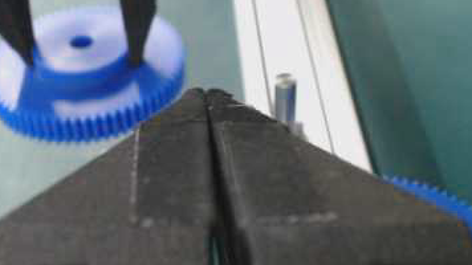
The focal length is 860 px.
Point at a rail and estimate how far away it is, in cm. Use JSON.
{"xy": [288, 25], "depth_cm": 66.2}
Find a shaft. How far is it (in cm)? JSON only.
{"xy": [287, 98], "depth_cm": 48.9}
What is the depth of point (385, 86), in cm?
63.1
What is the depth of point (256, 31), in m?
0.66
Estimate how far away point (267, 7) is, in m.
0.68
